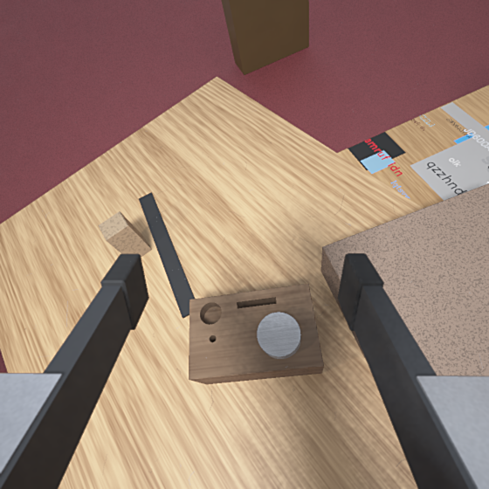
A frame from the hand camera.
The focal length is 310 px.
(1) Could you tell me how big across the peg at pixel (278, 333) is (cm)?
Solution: 3.1
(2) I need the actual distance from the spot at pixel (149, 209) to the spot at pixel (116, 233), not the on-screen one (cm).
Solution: 7.8
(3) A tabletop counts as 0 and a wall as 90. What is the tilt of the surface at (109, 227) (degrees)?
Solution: 0
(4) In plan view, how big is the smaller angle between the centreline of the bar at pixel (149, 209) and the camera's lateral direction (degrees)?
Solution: 65
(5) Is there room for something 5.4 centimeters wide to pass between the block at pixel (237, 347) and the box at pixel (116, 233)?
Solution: Yep.
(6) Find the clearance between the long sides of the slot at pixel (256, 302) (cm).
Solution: 0.5
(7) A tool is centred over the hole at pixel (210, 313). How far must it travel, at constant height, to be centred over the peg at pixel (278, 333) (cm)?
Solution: 5.8
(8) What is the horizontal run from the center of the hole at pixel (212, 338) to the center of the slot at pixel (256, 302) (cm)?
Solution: 4.3
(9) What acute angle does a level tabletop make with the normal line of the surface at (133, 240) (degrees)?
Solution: 0
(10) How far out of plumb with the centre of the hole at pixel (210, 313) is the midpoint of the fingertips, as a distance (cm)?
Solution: 6.1
